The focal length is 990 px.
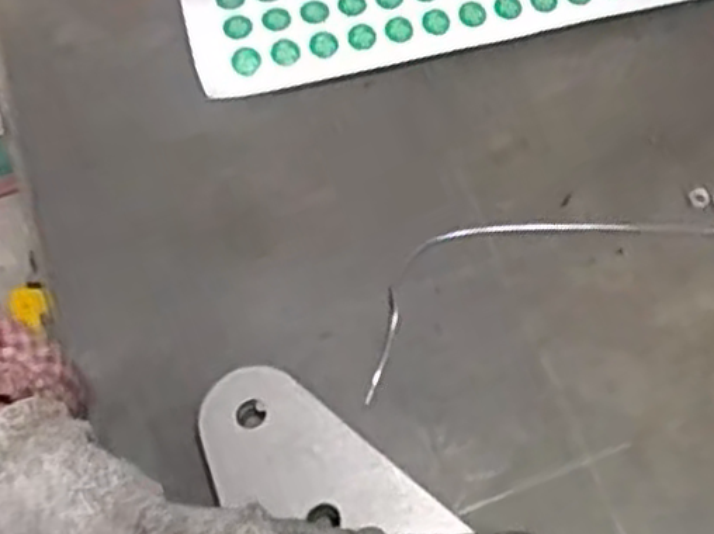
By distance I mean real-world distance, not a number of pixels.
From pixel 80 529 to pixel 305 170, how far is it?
0.137 meters

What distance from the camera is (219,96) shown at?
1.109ft

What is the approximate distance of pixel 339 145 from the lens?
0.333m

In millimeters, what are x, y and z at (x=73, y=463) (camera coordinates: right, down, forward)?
(-65, 45, 244)

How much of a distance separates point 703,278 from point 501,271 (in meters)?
0.065

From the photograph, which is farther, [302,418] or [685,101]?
[685,101]

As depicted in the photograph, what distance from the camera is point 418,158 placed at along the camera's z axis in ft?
1.071

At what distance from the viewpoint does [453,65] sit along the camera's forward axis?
336 mm

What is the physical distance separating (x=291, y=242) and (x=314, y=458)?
0.075 meters

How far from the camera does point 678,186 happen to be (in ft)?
1.042

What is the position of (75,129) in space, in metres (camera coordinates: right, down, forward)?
(-0.092, -0.045, 0.340)

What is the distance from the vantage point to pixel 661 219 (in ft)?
1.033

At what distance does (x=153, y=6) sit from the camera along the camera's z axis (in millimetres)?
353

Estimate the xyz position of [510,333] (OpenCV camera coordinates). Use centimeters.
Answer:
(4.7, 2.0, 30.0)

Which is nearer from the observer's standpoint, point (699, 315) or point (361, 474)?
point (361, 474)

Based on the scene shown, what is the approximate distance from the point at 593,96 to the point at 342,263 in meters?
0.103

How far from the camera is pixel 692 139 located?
324mm

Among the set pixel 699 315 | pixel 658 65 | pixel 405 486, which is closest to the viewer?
pixel 405 486

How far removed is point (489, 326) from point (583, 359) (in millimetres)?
30

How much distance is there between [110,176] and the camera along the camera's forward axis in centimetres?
33.1

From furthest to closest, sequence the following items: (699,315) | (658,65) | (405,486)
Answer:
(658,65), (699,315), (405,486)

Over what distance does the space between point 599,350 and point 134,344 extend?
13.8 centimetres
